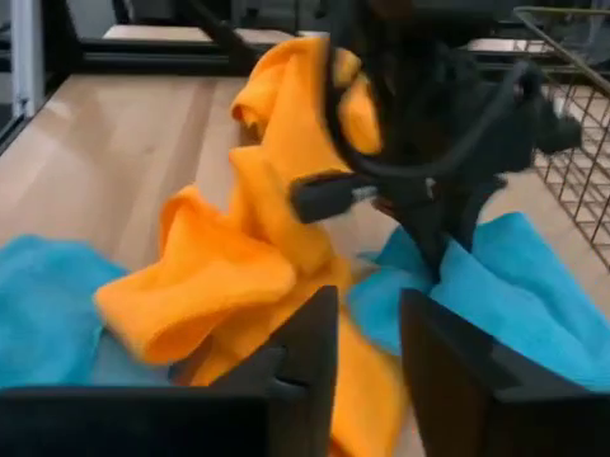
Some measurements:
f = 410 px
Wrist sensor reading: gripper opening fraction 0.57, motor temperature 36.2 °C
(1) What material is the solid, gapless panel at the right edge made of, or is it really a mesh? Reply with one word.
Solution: Mesh
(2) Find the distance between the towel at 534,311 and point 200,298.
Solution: 19.0 cm
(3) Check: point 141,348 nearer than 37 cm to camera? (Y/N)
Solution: Y
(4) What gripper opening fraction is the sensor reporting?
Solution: The reported gripper opening fraction is 0.57.
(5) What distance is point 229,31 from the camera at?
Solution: 51.6 cm
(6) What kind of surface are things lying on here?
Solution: They are lying on a light brown, wood-like tabletop.
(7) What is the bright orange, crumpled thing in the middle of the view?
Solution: A piece of cloth
